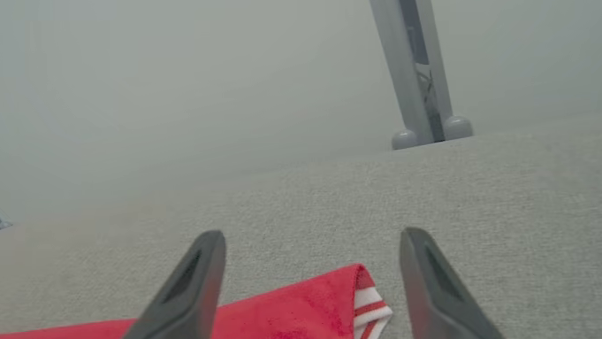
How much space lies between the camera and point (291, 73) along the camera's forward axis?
66.2 cm

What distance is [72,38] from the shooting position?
73.1 centimetres

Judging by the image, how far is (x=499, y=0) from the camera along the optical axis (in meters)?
0.541

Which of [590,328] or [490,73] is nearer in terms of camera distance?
[590,328]

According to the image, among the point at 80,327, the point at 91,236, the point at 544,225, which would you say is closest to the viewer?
the point at 544,225

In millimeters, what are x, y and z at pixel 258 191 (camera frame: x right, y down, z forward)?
(-38, 20, 388)

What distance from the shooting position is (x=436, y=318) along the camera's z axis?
0.082 meters

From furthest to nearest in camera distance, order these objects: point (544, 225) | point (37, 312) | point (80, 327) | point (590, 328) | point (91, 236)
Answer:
1. point (91, 236)
2. point (37, 312)
3. point (80, 327)
4. point (544, 225)
5. point (590, 328)

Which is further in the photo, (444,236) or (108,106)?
(108,106)

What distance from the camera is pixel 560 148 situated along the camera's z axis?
0.290 m

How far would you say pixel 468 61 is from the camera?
587 millimetres

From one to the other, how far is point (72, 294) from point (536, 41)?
1.915 feet

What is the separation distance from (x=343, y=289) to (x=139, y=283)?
0.613 ft

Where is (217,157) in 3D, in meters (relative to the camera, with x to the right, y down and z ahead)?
(-0.148, -0.020, 0.779)

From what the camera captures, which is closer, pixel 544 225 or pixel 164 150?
pixel 544 225

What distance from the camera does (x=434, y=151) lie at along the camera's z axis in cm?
34.8

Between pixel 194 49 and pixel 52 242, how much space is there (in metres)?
0.354

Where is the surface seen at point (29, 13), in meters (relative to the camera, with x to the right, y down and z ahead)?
(-0.443, -0.253, 0.727)

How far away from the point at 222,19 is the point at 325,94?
0.183 m

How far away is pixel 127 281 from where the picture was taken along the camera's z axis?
33.3 cm

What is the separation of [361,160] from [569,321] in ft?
0.719

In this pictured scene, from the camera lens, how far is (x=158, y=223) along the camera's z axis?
40.8cm

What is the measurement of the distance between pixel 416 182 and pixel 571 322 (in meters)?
0.149
